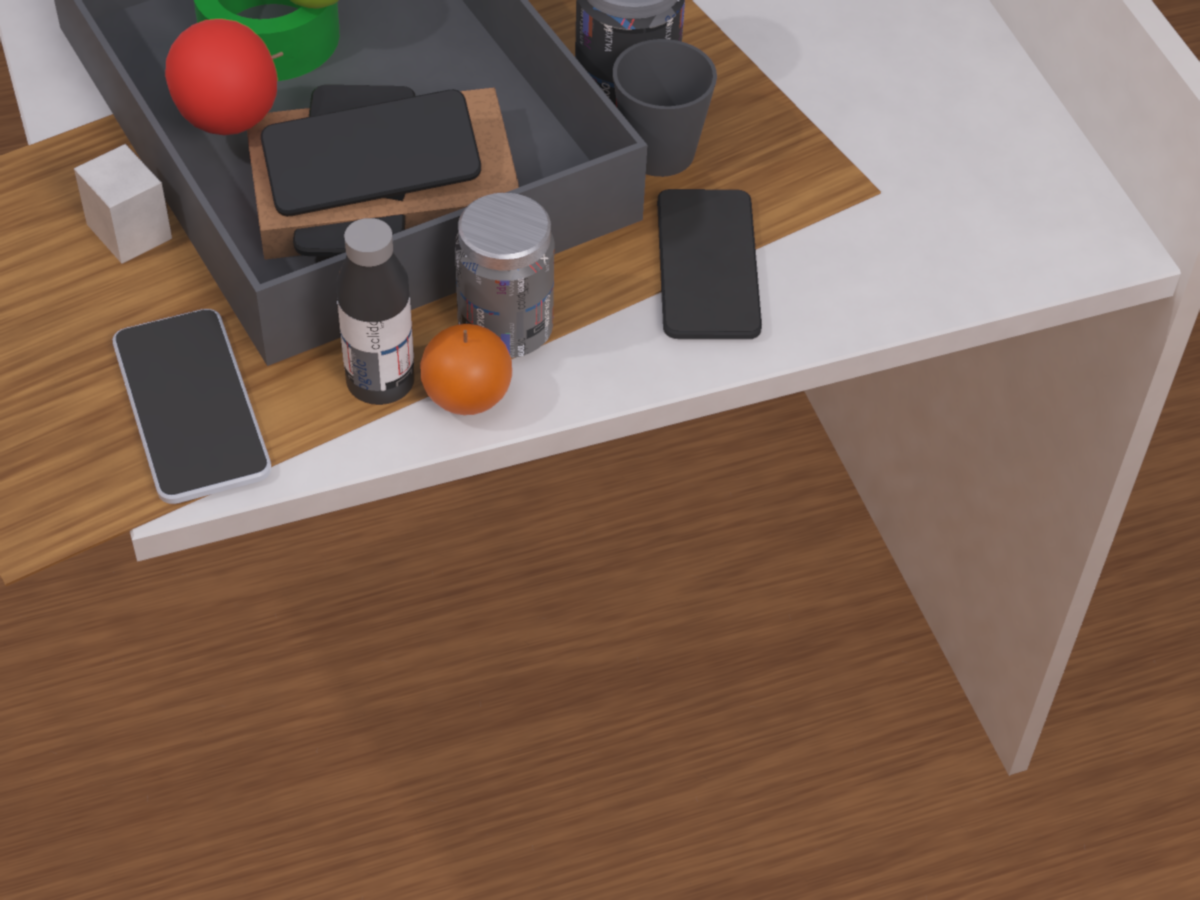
Q1. How long do you think the cup is?
A1. 0.10 meters

Q2. how long is the jar near (506, 270)
A2. 0.10 meters

Q3. Can you estimate how wide the bottle actually is?
A3. 0.05 meters

Q4. Along its longest axis, how long is the phone near (370, 152)?
A4. 0.15 meters

Q5. width of the cup?
A5. 0.07 meters

Q6. The jar near (506, 270) width?
A6. 0.06 meters

Q7. How far does the phone near (370, 152) lie from the point of view of this shot?
A7. 1.49 meters

Q8. Which of these is closer to the viewer: the cup or the bottle?
A8. the bottle

